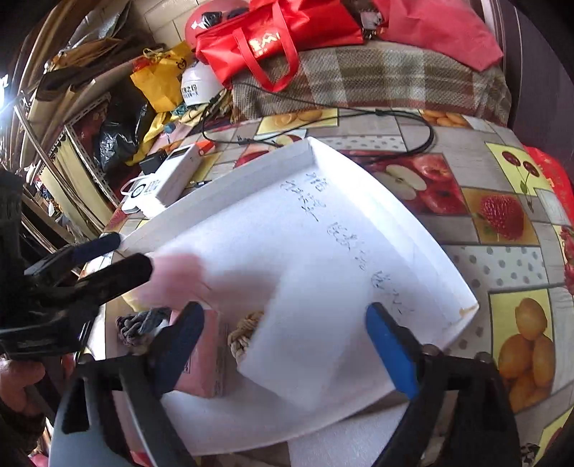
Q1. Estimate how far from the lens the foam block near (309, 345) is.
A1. 15.5 cm

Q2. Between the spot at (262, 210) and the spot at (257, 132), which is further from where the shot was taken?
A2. The spot at (257, 132)

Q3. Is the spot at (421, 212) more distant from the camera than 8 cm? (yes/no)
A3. Yes

